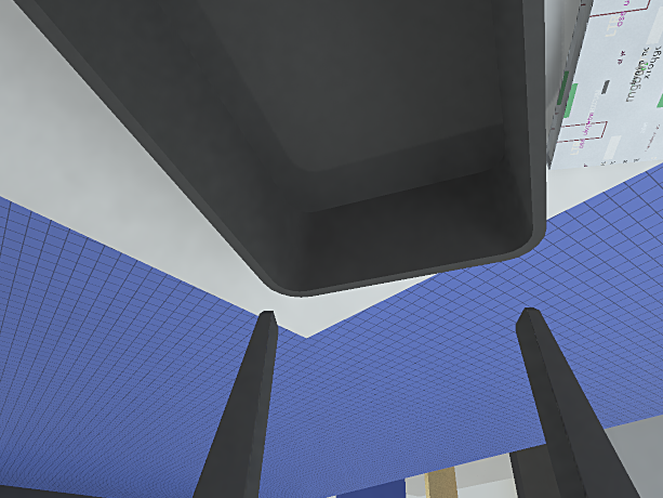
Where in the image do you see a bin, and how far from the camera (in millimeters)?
(328,117), 223 millimeters

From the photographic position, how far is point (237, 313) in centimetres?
38.9

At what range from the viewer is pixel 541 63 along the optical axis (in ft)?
0.432

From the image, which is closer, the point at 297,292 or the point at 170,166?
the point at 170,166

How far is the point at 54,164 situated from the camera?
0.264 metres

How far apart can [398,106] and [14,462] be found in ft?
3.395

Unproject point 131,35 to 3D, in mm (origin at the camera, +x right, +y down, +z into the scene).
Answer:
(-75, -81, 166)

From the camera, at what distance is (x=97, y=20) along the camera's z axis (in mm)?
151

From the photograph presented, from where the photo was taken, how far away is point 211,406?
580mm

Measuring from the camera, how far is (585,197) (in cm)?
25.8

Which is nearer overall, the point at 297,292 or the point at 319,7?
the point at 319,7

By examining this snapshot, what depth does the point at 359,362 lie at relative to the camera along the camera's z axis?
0.456 m

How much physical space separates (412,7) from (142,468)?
961 mm

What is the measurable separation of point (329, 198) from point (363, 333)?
7.19 inches

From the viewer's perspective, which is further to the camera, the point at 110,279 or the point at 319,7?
the point at 110,279

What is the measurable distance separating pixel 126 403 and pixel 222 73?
0.520m

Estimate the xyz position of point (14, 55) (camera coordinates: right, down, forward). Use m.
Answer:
(-0.150, -0.092, 0.212)

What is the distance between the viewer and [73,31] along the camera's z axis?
14.0 cm
